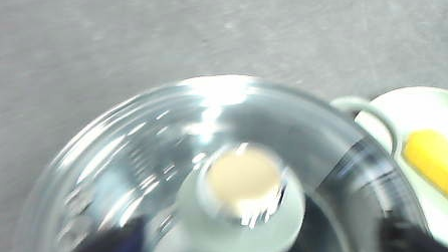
To centre the corn in a zoomed-in view, which direction should the image itself be dragged, left or right? Answer: left
If the image were rotated by two quarter turns, would the corn sit on the left or right? Answer: left
Would a depth camera at this viewpoint give the corn a greater depth reading than the lid? Answer: yes
Which direction should the corn be pushed, away from the camera or toward the camera, so it ends up the same distance from the lens as the lid? Answer: toward the camera
If objects were handed over in order from the top of the image to the bottom, which of the lid or the corn would be handed over first? Answer: the corn
